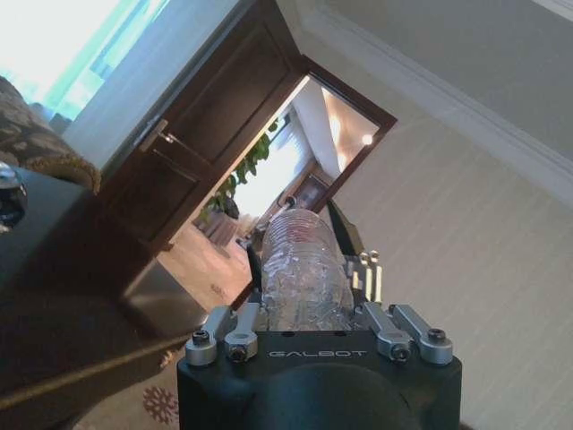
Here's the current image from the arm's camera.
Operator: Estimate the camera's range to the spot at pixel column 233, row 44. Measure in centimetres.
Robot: 214.8 centimetres.
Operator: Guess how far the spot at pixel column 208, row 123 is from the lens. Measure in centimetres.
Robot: 235.8 centimetres.
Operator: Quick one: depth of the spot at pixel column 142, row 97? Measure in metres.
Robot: 2.132 metres.
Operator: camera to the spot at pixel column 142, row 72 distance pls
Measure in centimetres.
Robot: 214.1 centimetres.
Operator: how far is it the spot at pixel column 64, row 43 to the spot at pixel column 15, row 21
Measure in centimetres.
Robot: 26.4 centimetres.
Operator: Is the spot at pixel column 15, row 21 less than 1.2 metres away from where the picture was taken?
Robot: No.
